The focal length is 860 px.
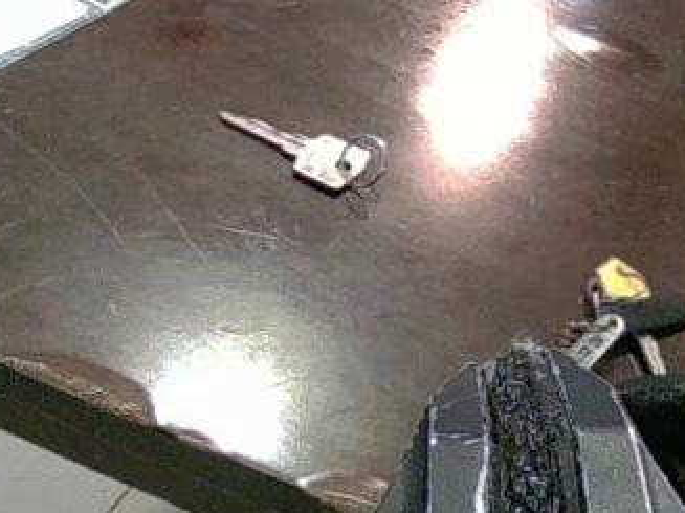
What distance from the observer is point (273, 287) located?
25.4 cm

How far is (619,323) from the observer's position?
0.258 m

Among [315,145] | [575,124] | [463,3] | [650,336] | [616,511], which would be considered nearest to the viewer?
[616,511]

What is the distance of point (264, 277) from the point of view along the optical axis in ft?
0.838

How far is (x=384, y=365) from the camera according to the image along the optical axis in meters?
0.242

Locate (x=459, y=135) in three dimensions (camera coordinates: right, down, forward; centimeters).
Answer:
(4.5, -4.6, 32.3)

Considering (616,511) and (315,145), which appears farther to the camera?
(315,145)

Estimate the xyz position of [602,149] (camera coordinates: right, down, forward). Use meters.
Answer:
(0.105, -0.043, 0.336)

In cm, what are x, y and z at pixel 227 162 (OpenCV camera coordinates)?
(-3.7, -3.1, 28.7)

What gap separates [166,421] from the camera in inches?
8.52

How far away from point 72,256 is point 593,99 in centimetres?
22.7

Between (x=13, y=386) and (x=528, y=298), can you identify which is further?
(x=528, y=298)

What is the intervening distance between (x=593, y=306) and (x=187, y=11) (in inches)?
7.65

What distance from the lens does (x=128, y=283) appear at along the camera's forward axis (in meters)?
0.245

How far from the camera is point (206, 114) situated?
0.991ft

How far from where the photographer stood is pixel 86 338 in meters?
0.229

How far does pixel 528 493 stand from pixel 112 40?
282mm

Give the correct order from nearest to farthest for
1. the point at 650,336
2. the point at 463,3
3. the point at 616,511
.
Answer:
the point at 616,511
the point at 650,336
the point at 463,3

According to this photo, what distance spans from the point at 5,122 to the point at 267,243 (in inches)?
3.64

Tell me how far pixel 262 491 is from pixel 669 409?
10.8 centimetres

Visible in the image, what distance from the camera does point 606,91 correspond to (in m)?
0.368

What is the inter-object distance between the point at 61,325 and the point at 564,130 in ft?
0.685

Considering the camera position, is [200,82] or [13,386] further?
[200,82]
